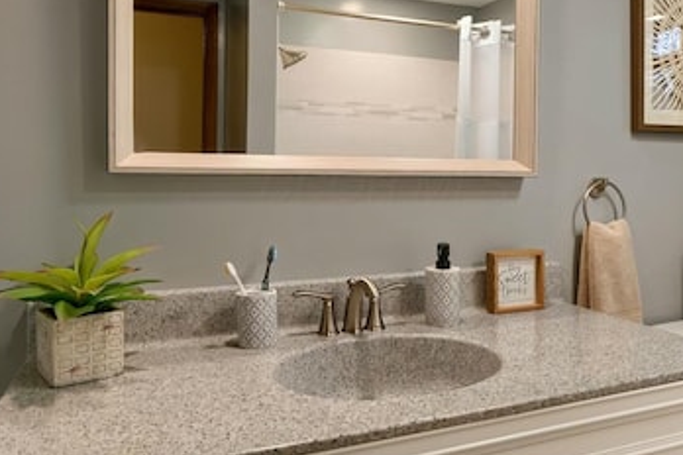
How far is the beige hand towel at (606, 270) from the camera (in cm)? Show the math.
Opposite edges: (619, 218), (619, 317)
Actual size ~ 26.0 cm
Size in pixels = 317 - 218 = 99 px
Focal length ~ 560 px
Distance from the camera = focal length * actual size / size in pixels = 560 * 26.0 / 99 = 147.1 cm
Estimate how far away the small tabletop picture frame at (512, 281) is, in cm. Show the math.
Opposite edges: (515, 249), (515, 312)
Actual size ~ 15.6 cm
Size in pixels = 312 - 249 = 63 px
Distance from the camera = focal length * actual size / size in pixels = 560 * 15.6 / 63 = 138.7 cm
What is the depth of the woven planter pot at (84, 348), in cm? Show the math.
Opposite edges: (33, 348), (125, 348)
Actual size ~ 14.6 cm
Size in pixels = 125 - 33 = 92 px
Distance from the camera = focal length * actual size / size in pixels = 560 * 14.6 / 92 = 88.9 cm
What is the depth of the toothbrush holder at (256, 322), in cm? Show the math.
Opposite edges: (256, 289), (256, 349)
Actual size ~ 11.7 cm
Size in pixels = 349 - 289 = 60 px
Distance from the camera = focal length * actual size / size in pixels = 560 * 11.7 / 60 = 109.2 cm
